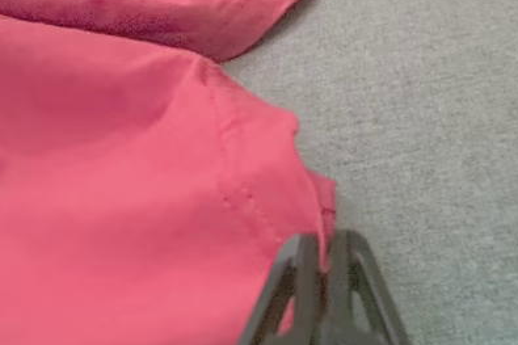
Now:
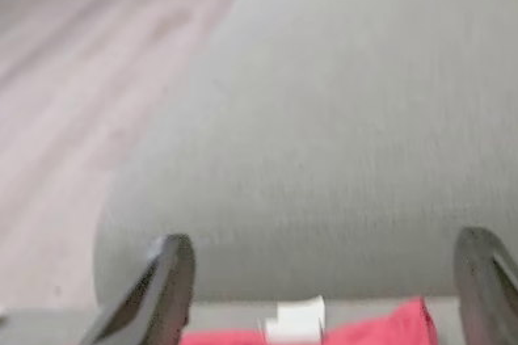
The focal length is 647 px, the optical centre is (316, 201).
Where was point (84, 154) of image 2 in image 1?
out of view
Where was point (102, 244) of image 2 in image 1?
out of view
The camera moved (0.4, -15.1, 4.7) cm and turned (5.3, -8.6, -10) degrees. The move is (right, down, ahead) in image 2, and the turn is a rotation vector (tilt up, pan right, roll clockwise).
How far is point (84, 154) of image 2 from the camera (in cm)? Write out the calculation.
In image 1: out of view, so can't triangulate
Estimated depth ≈ 133.7 cm
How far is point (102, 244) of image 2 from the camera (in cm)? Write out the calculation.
In image 1: out of view, so can't triangulate
Estimated depth ≈ 49.4 cm
